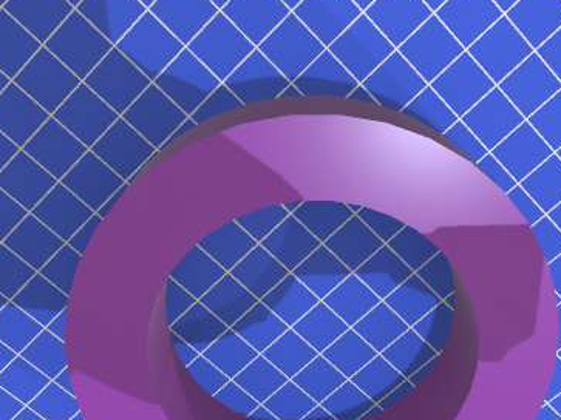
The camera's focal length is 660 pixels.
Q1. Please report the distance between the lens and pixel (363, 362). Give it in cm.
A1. 17.9cm.

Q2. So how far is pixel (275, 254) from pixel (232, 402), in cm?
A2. 4.6cm.

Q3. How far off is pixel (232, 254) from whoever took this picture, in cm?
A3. 16.9cm.

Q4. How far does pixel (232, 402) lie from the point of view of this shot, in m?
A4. 0.184m.

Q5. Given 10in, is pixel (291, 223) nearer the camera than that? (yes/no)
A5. Yes.

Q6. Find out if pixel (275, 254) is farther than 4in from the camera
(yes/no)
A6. Yes.

